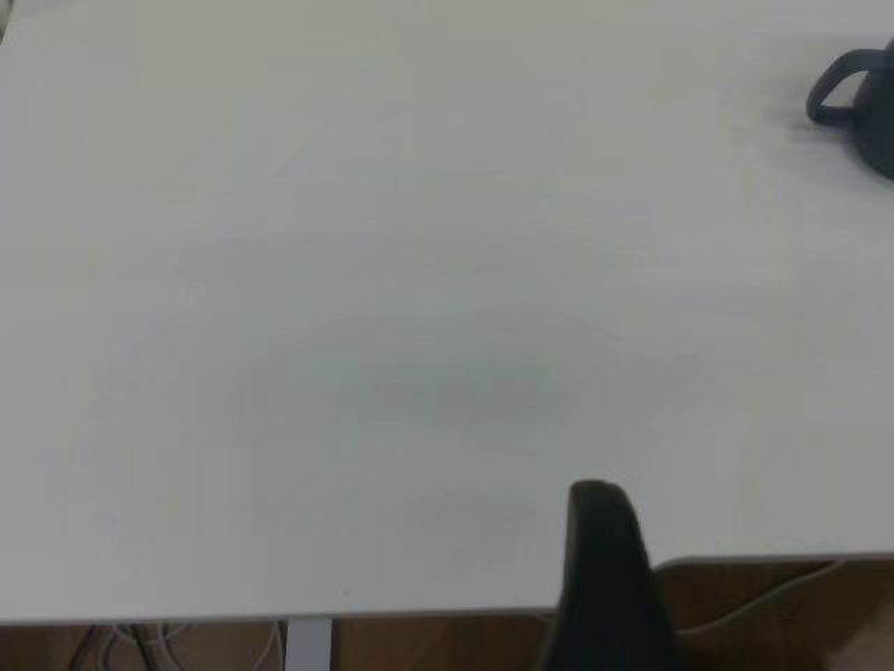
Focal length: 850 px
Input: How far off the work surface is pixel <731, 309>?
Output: 0.0 inches
